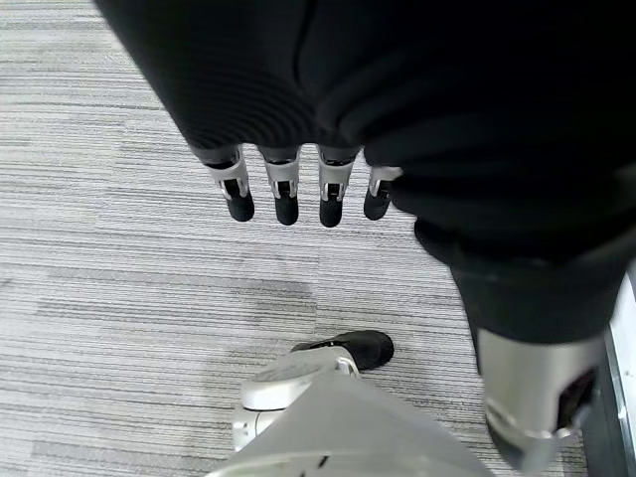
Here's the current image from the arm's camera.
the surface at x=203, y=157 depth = 12 centimetres
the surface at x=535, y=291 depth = 4 centimetres
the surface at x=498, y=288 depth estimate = 5 centimetres
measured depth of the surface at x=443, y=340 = 56 centimetres
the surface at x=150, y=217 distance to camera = 64 centimetres
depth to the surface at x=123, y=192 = 66 centimetres
